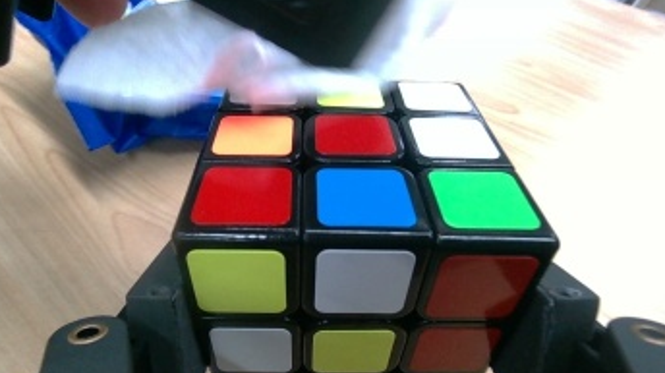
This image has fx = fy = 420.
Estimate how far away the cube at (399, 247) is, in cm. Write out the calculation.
Actual size ≈ 4.9 cm
Edges: (181, 257), (558, 240)
Apparent size = √((558 − 181)² + (257 − 240)²) = 377 px
Depth = focal length × actual size ÷ apparent size = 420 × 4.9 ÷ 377 = 5.5 cm
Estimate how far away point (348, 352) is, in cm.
6.9
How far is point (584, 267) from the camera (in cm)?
19.1
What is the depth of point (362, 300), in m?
0.060
